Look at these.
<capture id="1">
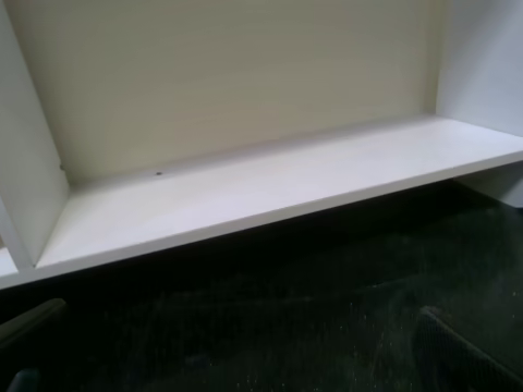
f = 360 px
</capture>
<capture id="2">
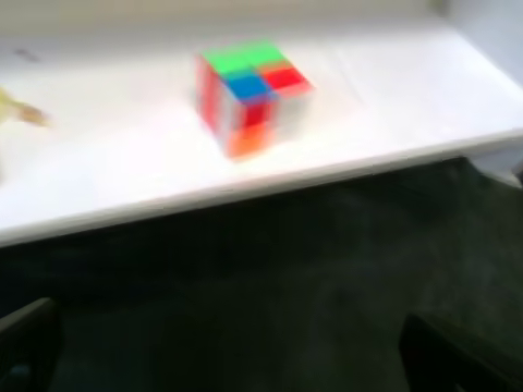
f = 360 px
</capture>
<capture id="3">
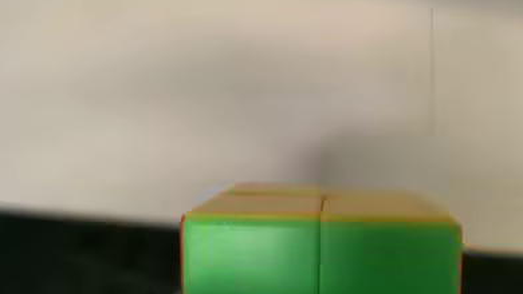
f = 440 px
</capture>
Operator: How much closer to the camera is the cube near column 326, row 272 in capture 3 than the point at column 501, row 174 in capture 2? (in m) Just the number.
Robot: 0.268
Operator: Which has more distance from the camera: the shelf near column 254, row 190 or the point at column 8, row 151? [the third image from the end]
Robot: shelf near column 254, row 190
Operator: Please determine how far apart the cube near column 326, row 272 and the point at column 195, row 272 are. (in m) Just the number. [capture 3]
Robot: 0.025
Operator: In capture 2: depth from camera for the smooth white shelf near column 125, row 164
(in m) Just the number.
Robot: 0.211
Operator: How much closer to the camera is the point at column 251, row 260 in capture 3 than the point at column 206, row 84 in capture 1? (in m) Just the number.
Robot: 0.368
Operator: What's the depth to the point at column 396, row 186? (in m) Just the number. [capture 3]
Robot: 0.211
